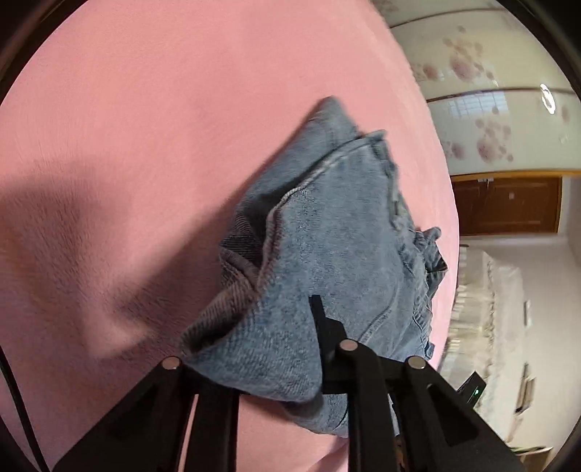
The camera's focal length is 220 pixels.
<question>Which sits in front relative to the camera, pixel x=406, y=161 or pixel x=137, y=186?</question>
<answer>Pixel x=137, y=186 is in front.</answer>
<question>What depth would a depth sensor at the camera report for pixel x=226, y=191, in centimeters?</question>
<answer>Roughly 11.6 cm.</answer>
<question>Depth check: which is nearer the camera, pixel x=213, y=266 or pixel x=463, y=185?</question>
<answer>Pixel x=213, y=266.</answer>
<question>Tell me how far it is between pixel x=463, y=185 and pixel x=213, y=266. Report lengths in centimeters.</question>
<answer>About 320.8 cm, straight-line.</answer>
